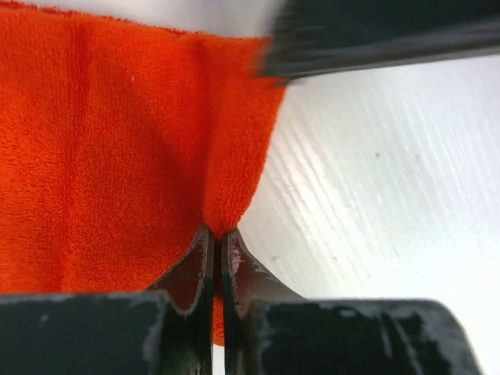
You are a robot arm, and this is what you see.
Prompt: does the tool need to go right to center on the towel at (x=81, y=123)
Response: No

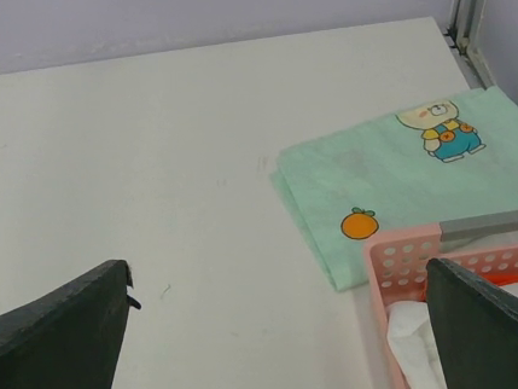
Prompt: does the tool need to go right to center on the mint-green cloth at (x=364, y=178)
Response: Yes

